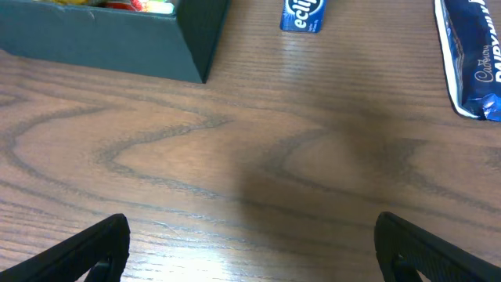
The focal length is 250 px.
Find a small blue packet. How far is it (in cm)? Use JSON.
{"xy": [303, 12], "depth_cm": 22.4}
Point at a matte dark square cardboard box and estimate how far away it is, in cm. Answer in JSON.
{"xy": [160, 45], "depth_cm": 18.8}
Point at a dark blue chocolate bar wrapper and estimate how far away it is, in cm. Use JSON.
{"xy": [466, 30], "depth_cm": 21.2}
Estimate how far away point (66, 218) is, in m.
0.197
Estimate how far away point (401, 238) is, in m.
0.076
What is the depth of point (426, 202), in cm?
18.4
